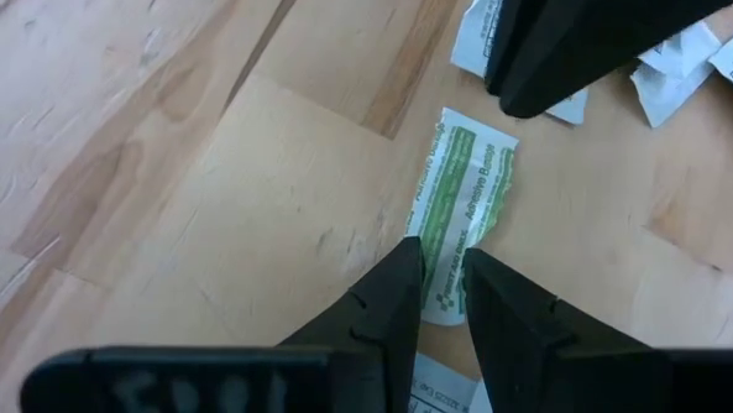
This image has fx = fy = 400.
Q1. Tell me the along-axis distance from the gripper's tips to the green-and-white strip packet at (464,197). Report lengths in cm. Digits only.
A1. 1

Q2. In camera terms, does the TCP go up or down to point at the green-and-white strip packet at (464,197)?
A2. up

